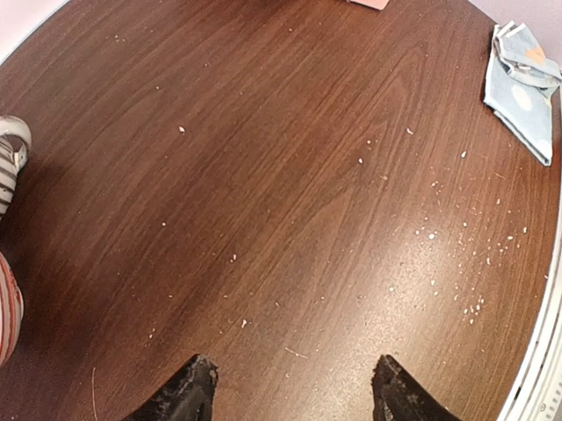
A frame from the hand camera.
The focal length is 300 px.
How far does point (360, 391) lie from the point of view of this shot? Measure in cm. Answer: About 20.0 cm from the camera.
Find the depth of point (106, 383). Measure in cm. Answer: Looks like 17.1 cm.
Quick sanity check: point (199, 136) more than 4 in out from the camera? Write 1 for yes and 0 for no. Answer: 1
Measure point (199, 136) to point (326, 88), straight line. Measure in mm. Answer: Estimated: 124 mm.
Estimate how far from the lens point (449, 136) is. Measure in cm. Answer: Roughly 26.8 cm.
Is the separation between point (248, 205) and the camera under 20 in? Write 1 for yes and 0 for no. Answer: 1
